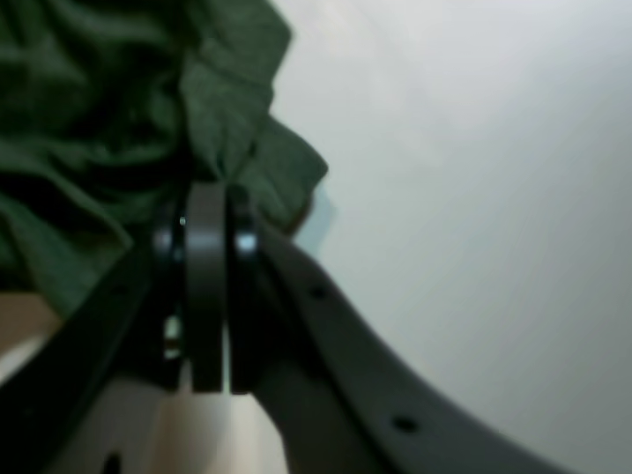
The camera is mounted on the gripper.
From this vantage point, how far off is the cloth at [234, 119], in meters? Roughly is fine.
0.15 meters
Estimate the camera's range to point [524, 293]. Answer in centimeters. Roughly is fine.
16 centimeters
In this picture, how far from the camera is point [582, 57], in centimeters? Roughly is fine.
16 centimeters
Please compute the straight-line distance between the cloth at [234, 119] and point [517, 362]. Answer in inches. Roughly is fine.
5 inches
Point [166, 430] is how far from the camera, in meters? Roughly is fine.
0.17 meters
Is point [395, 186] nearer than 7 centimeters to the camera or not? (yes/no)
no
